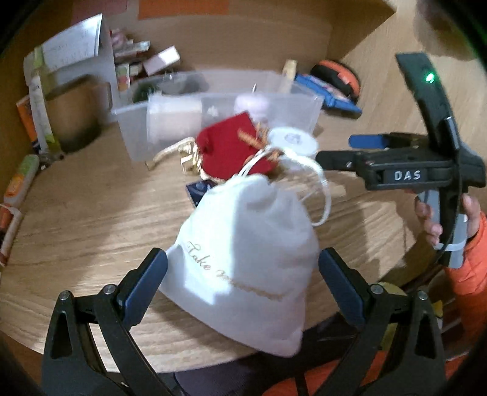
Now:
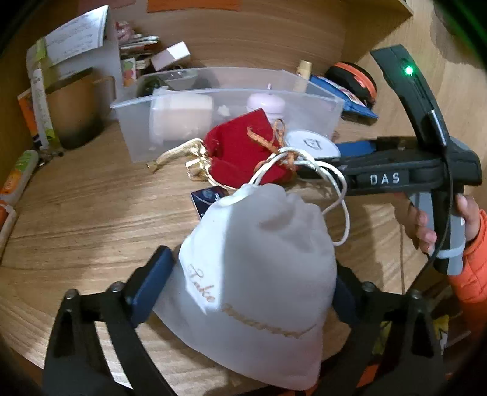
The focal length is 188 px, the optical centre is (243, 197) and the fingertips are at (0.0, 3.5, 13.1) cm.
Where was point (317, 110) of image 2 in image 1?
[299, 108]
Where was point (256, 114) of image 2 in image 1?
[243, 115]
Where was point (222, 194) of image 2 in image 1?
[213, 185]
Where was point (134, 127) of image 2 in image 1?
[132, 130]
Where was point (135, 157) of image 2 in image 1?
[134, 157]
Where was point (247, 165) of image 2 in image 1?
[235, 160]
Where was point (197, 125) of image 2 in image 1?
[189, 126]
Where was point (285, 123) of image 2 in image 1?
[269, 121]
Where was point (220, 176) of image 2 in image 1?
[211, 170]
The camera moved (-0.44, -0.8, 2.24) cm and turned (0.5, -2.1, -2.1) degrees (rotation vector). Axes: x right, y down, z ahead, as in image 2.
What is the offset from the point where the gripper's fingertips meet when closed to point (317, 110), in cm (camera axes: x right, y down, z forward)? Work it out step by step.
Match in image 1: (299, 108)
Lens distortion: too large to triangulate
Depth ~ 19.2 cm
Right of the camera ~ 8.8 cm
Down from the camera ~ -10.2 cm
From the fingertips = (right, down, depth) - fingertips = (8.8, -10.2, 19.2) - (0.0, 3.5, 13.1) = (8.8, -13.7, 6.1) cm
Between the fingers? no
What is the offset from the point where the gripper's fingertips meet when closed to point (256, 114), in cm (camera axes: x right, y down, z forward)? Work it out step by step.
Match in image 1: (243, 115)
Lens distortion: small
Corrected for the turn = (243, 115) rotated by (-0.5, 2.1, 2.1) degrees = (253, 117)
Disparity in x = 253 - 256 = -3 px, too small to triangulate
Depth ~ 16.9 cm
Right of the camera ~ 1.2 cm
Down from the camera ~ -8.1 cm
From the fingertips = (right, down, depth) - fingertips = (1.2, -8.1, 16.9) - (0.0, 3.5, 13.1) = (1.2, -11.6, 3.8) cm
Between the fingers? no
